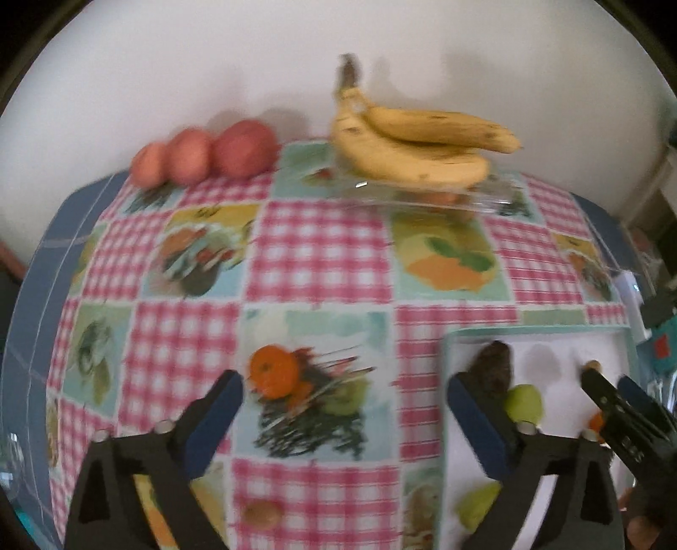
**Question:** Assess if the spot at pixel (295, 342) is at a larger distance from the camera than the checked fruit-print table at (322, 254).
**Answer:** No

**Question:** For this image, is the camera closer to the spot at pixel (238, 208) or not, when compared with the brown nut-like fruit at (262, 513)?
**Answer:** No

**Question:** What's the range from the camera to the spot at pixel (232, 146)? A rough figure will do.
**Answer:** It's about 0.23 m away.

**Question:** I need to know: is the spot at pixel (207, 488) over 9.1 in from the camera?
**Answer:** No

